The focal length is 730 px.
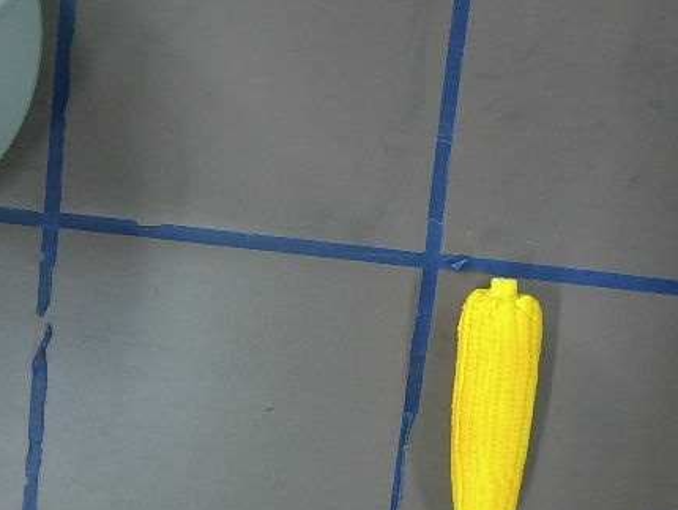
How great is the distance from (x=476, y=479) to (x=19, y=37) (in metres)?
0.361

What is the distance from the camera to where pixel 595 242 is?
466 mm

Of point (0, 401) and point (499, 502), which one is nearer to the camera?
point (499, 502)

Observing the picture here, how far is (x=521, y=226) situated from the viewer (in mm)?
465

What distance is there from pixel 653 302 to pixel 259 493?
28.6 cm

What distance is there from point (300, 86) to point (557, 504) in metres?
0.321

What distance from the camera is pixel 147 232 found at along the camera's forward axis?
46.7cm

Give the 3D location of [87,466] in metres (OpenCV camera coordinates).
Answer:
(-0.165, 0.139, 0.480)

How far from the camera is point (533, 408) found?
0.476m

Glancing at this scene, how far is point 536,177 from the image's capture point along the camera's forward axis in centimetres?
46.3

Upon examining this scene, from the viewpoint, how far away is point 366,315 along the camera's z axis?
47.1 cm

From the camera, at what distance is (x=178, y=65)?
457mm

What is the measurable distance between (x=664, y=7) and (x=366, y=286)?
253mm

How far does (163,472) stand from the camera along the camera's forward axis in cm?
48.1

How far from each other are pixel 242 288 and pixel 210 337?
0.125ft

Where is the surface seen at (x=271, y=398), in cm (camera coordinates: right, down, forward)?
(-4.4, 9.4, 47.6)

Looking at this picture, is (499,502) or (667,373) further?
(667,373)

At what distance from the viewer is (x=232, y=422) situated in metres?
0.477

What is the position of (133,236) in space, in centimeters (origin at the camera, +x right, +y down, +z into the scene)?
(-13.0, -1.2, 46.7)

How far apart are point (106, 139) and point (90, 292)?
9.7cm
